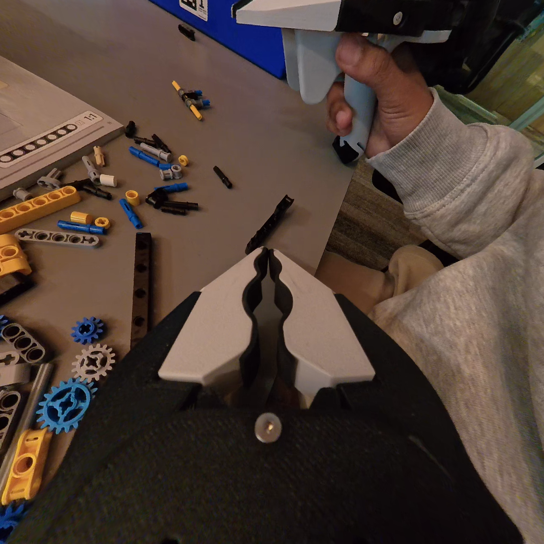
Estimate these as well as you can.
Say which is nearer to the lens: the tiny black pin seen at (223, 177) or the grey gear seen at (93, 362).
the grey gear
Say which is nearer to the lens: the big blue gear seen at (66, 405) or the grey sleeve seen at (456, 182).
the big blue gear
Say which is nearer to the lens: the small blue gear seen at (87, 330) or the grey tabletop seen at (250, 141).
the small blue gear
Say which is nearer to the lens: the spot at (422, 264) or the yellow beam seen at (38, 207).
the yellow beam seen at (38, 207)
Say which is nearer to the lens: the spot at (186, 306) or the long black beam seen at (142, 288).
the spot at (186, 306)
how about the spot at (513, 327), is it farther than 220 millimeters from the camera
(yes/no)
no
